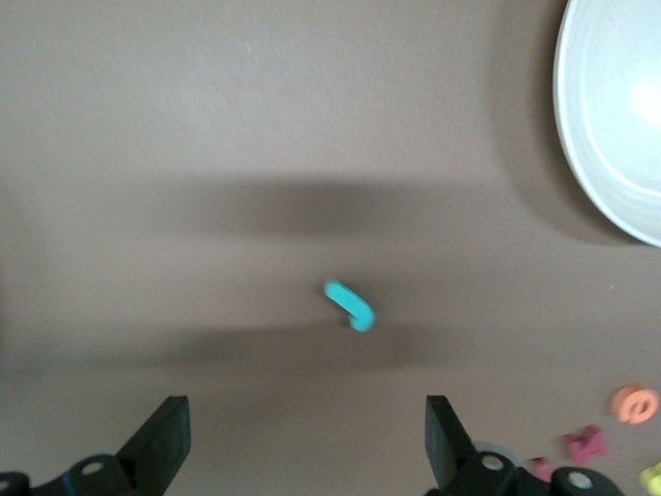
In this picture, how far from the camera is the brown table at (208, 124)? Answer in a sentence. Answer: The brown table at (208, 124) lies at roughly 202 millimeters from the camera.
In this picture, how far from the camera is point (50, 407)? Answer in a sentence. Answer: Point (50, 407) lies at roughly 231 millimeters from the camera.
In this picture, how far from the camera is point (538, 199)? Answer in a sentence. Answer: Point (538, 199) lies at roughly 229 millimeters from the camera.
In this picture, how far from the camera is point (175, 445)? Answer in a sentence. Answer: Point (175, 445) lies at roughly 136 millimeters from the camera.
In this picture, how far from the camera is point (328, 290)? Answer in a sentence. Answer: Point (328, 290) lies at roughly 223 millimeters from the camera.
